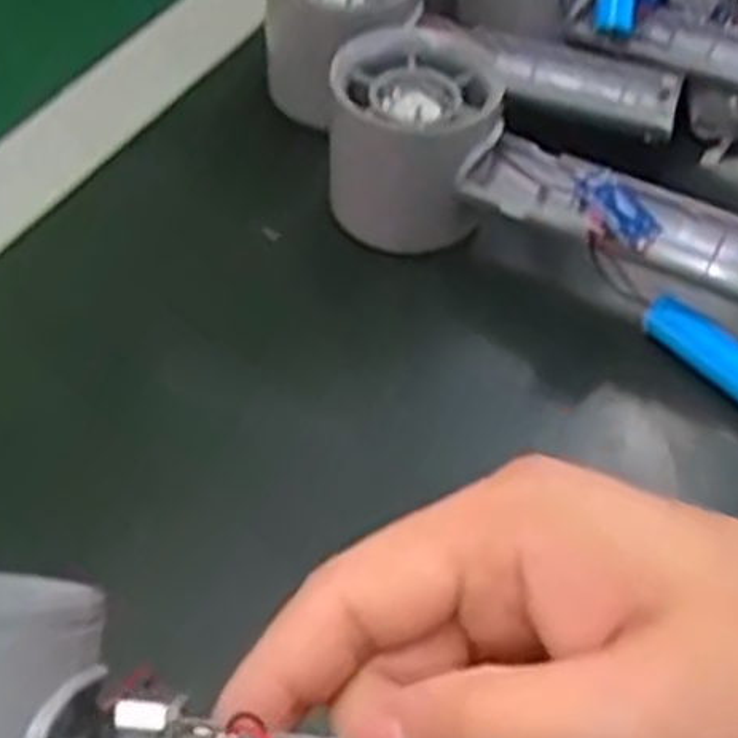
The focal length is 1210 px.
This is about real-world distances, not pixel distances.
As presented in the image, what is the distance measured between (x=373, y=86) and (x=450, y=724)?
25.0 cm

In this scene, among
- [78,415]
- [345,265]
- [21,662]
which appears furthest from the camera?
[345,265]

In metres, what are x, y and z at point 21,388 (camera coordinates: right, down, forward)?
(-0.109, 0.006, 0.383)

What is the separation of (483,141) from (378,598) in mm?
209

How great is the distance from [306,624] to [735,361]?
0.203m

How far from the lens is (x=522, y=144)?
1.354 feet

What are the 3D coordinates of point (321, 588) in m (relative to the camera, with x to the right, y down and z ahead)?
(-0.009, 0.042, 0.229)

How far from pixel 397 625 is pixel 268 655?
2.5 centimetres

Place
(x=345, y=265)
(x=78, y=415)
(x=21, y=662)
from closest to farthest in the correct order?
(x=21, y=662)
(x=78, y=415)
(x=345, y=265)

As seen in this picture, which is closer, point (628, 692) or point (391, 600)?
point (628, 692)

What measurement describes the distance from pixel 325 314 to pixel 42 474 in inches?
4.17

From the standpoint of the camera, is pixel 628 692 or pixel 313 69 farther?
pixel 313 69

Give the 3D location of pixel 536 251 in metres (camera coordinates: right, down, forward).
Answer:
(0.061, -0.043, 0.440)

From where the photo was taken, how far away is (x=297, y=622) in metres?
0.229

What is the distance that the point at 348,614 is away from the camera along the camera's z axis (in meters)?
0.228

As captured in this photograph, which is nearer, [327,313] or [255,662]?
[255,662]

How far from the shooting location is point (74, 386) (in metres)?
0.379

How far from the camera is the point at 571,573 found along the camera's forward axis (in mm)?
221

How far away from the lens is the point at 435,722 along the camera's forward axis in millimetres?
213

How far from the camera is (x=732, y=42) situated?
0.461m

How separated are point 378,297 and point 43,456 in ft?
0.409

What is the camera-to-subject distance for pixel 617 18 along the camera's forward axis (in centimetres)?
44.7

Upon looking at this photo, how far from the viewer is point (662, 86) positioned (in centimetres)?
44.6
